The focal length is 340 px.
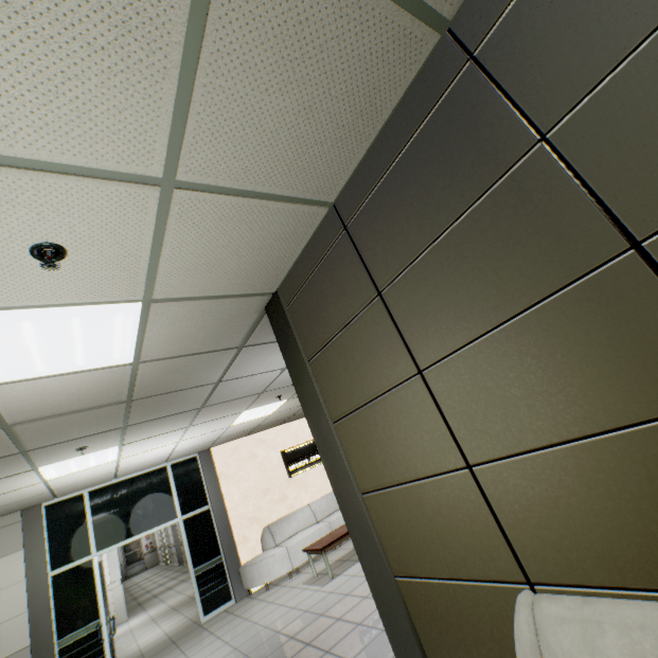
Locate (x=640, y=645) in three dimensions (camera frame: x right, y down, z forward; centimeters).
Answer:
(97, 98, 106)

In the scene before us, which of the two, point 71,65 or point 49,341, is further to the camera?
point 49,341

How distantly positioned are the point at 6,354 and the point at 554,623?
3240mm

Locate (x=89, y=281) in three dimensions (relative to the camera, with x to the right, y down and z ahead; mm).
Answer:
(-1371, -275, 1932)

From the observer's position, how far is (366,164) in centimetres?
193

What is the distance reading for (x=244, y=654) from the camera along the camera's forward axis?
4.76 m

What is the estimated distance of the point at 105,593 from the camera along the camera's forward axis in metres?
6.33

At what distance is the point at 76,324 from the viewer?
223 centimetres

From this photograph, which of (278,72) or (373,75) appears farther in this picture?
(373,75)

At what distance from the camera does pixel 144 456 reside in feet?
21.3

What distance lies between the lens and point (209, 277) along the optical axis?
233 centimetres

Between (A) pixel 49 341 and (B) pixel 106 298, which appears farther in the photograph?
(A) pixel 49 341

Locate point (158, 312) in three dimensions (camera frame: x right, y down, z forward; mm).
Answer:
(-1244, -126, 2464)

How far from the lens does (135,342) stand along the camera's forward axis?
2713mm

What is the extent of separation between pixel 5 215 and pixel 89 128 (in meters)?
0.56

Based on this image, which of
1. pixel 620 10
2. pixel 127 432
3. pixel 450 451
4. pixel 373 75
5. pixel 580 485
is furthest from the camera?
pixel 127 432

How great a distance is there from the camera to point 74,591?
6304 millimetres

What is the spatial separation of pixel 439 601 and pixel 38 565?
25.8 ft

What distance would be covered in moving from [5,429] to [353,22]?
4.27 meters

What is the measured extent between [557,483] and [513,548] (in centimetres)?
41

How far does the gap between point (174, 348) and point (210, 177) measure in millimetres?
1871

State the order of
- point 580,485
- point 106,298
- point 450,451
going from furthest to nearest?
point 106,298, point 450,451, point 580,485

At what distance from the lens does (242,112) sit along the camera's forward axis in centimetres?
142
